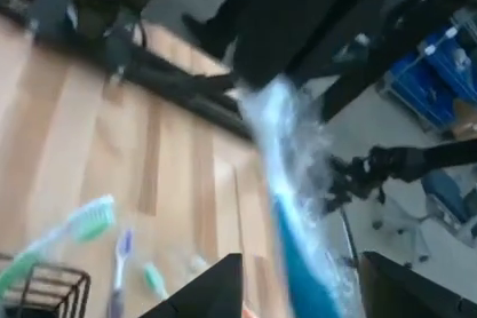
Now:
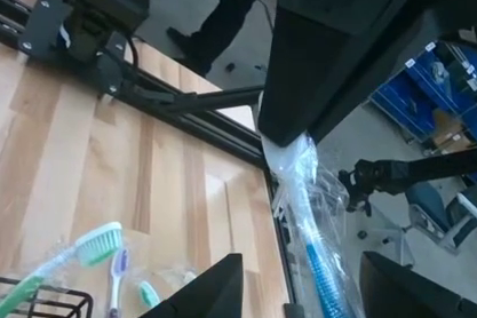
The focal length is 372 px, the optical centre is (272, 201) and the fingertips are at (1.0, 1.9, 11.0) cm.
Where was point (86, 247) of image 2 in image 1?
[78, 221]
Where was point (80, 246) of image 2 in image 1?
[73, 220]
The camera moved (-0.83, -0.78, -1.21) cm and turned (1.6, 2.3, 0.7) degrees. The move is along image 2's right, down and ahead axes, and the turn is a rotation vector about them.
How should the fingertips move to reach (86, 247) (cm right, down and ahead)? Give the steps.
Same point in image 1: (78, 221)
Lens distortion: small
With the camera's turn undone = (78, 221) rotated by (-1.6, -2.3, -0.7) degrees = (59, 235)
Disparity in x = 59 - 86 = -27 px
Pixels from centre = 59 - 272 = -213 px
Depth = (focal length * move right - pixels from centre * move ahead) / disparity = (372 * (-0.83) - (-213) * (-1.21)) / (-27) = (-308.76 - 257.73) / (-27) = -566.49 / (-27) = 21.0 cm
Right of the camera = (x - centre x) * depth / focal length = (86 - 272) * 21.0 / 372 = -10.5 cm
Down from the camera = (y - centre y) * depth / focal length = (247 - 201) * 21.0 / 372 = 2.6 cm
From the fingertips = (right, down, depth) - fingertips = (-10.5, 2.6, 21.0) - (1.0, 1.9, 11.0) = (-11.5, 0.7, 10.0) cm
Is that point where the fingertips would close? no
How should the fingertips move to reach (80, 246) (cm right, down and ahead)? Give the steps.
Same point in image 1: (73, 220)
Lens distortion: small
With the camera's turn undone = (73, 220) rotated by (-1.6, -2.3, -0.7) degrees = (53, 234)
Disparity in x = 53 - 80 = -27 px
Pixels from centre = 53 - 272 = -219 px
Depth = (focal length * move right - pixels from centre * move ahead) / disparity = (372 * (-0.83) - (-219) * (-1.21)) / (-27) = (-308.76 - 264.99) / (-27) = -573.75 / (-27) = 21.2 cm
Right of the camera = (x - centre x) * depth / focal length = (80 - 272) * 21.2 / 372 = -10.9 cm
Down from the camera = (y - centre y) * depth / focal length = (246 - 201) * 21.2 / 372 = 2.6 cm
From the fingertips = (right, down, depth) - fingertips = (-10.9, 2.6, 21.2) - (1.0, 1.9, 11.0) = (-11.9, 0.7, 10.2) cm
Is that point where the fingertips would close? no
